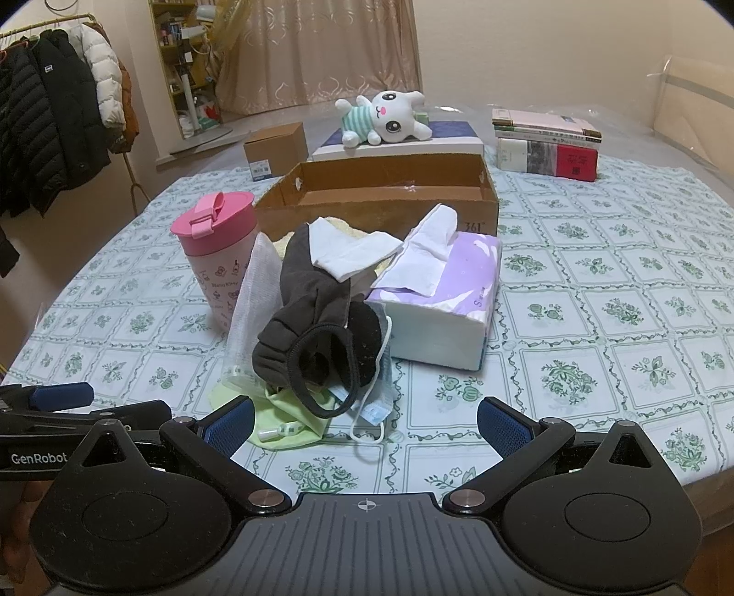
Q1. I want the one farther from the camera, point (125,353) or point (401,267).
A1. point (125,353)

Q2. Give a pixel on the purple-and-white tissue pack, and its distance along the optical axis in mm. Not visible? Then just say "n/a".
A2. (449,303), 250 millimetres

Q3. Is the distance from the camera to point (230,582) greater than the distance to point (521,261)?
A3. no

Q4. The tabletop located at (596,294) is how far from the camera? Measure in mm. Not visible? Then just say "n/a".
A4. 328

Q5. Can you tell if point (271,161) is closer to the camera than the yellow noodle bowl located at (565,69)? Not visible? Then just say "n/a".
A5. n/a

